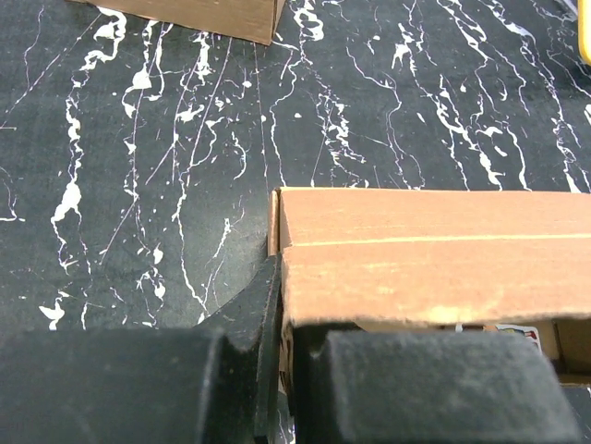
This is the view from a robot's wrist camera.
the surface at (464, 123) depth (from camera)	12 inches
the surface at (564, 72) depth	14 inches
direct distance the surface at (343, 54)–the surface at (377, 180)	5 inches
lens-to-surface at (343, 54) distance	12 inches
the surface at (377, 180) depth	10 inches
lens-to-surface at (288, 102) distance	11 inches
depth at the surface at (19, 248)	8 inches
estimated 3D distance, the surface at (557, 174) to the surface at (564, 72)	5 inches
